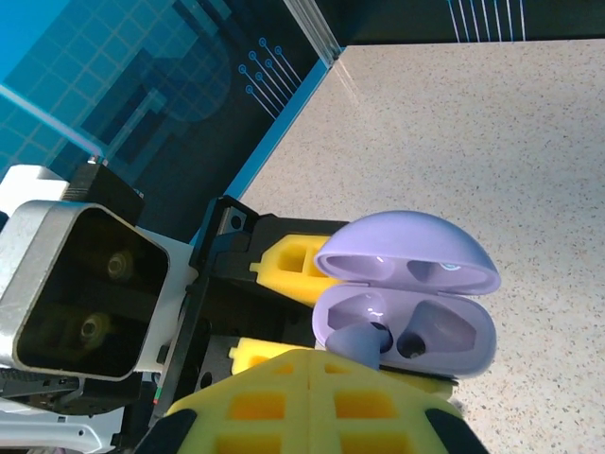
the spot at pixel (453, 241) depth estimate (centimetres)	9.0
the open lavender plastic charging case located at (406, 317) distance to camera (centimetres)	9.9
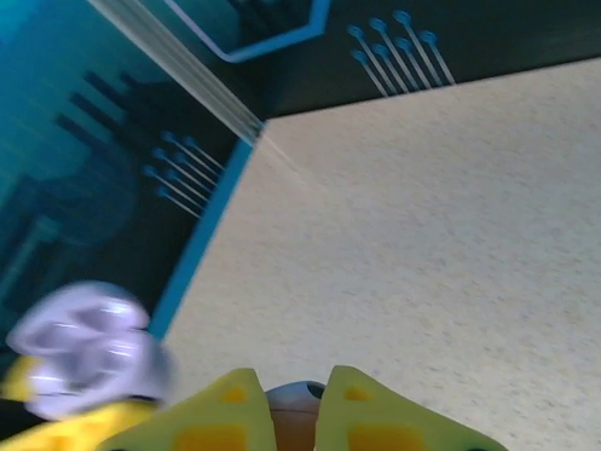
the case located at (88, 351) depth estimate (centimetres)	15.9
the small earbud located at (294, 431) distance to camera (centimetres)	9.1
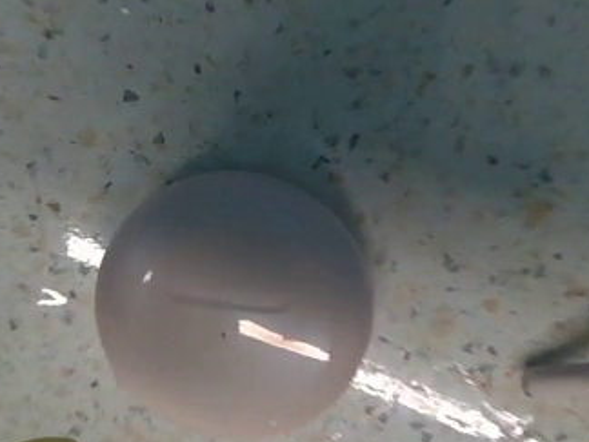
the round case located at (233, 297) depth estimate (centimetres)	12.1
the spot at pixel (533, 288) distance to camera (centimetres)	13.5
